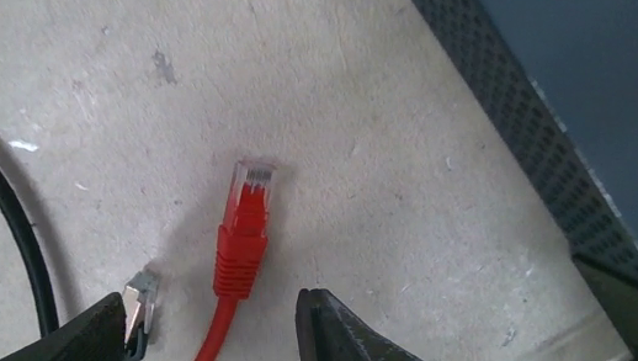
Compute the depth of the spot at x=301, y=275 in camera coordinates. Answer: 6.7 inches
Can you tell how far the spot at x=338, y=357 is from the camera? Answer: 4.1 inches
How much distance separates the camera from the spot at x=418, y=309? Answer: 6.8 inches
